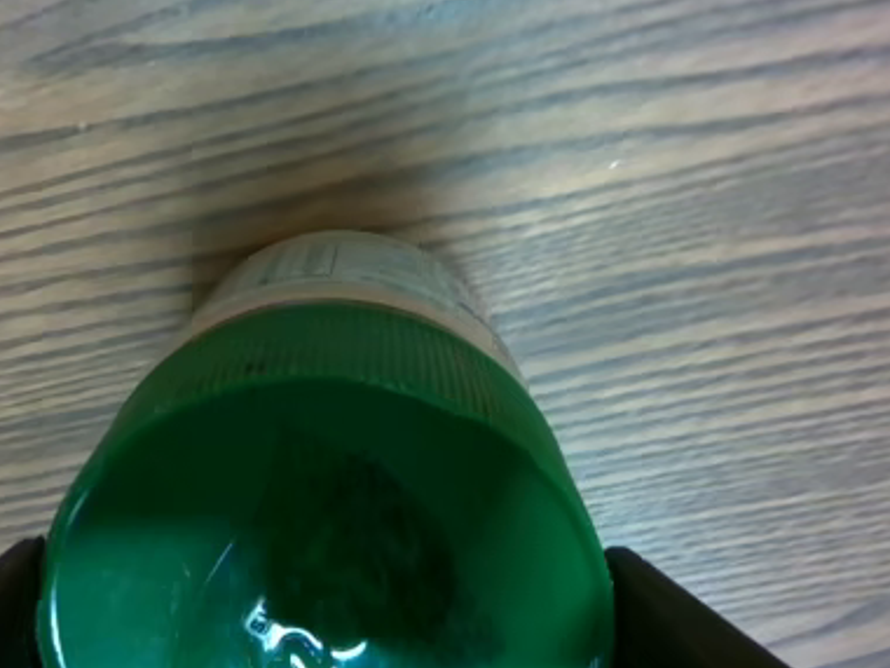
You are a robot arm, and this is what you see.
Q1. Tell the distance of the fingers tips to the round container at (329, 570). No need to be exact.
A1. 2 cm.

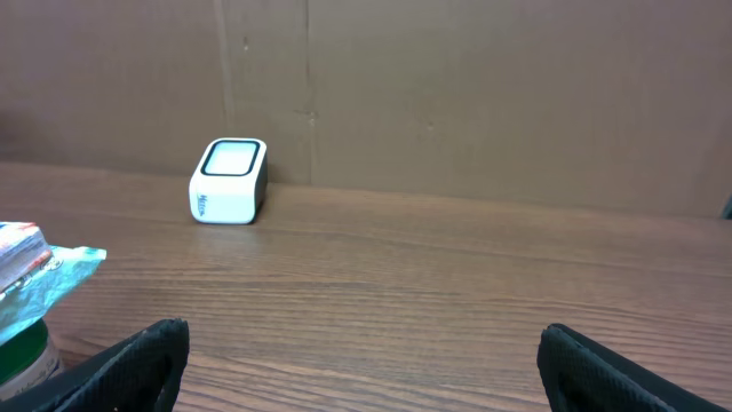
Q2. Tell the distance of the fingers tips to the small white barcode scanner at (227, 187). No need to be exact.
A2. 44 cm.

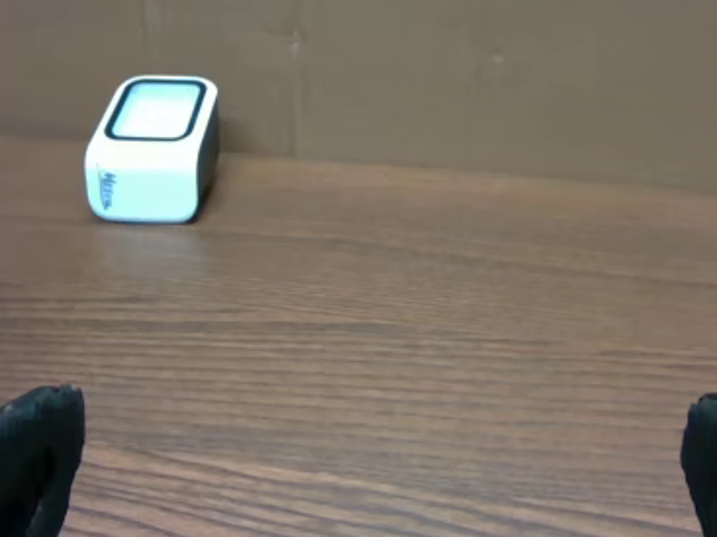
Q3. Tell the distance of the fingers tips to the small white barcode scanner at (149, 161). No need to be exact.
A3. 44 cm.

